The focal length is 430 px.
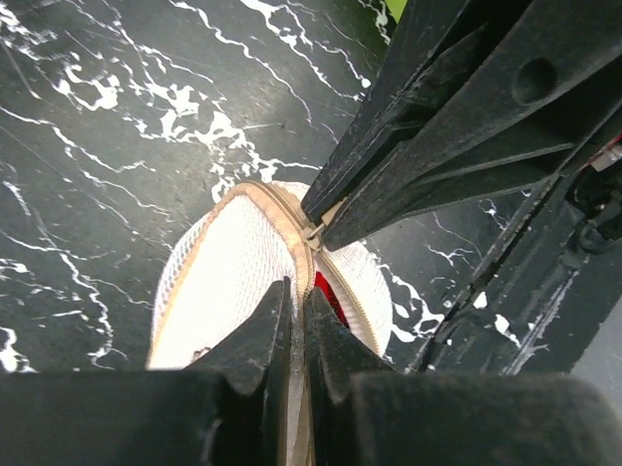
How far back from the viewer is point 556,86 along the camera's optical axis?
8.7 centimetres

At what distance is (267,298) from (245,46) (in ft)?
0.880

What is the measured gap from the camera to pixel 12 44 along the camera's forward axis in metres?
0.294

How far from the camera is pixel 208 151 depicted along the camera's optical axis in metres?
0.324

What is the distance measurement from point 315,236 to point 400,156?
43mm

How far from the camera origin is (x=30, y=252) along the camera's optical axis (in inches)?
11.63

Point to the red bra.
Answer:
(328, 293)

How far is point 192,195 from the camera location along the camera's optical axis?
0.321m

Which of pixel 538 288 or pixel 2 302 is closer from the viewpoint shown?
pixel 2 302

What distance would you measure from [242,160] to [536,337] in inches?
11.82

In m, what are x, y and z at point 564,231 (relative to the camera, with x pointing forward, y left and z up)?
(0.395, -0.232, 0.001)

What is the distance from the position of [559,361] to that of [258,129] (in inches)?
13.24

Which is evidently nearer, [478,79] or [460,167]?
[478,79]

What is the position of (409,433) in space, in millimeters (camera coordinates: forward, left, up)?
(30, -7, -14)

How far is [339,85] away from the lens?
13.70 inches

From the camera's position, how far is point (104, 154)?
30.7cm

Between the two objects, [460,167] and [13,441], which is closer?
[13,441]

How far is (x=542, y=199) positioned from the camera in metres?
0.390
